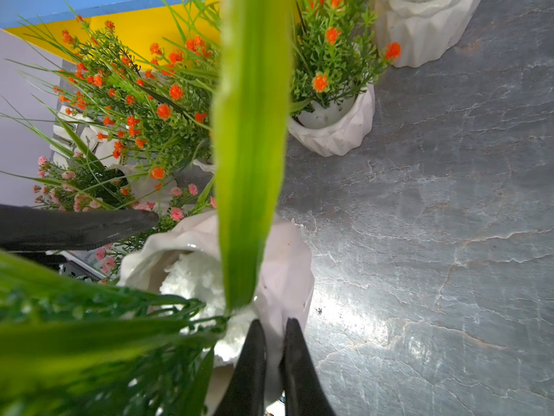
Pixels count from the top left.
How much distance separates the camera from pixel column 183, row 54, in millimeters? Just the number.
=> 155
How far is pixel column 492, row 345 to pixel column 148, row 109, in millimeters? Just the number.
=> 366
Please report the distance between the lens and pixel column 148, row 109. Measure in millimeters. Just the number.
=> 186
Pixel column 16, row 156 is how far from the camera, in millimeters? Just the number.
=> 504
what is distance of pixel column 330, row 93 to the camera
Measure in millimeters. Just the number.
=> 179
